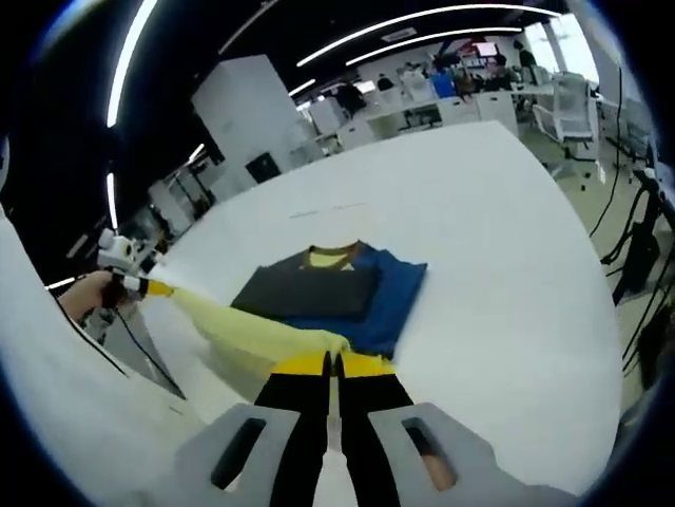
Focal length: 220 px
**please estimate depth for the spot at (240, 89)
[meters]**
2.450 meters.

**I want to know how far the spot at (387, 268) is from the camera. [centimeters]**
32.7 centimeters.

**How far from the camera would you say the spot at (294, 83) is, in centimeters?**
423.1 centimeters.

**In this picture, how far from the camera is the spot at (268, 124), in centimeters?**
283.4 centimeters.

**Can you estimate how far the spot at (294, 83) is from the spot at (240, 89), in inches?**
97.8 inches.

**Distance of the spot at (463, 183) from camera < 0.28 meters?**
No.

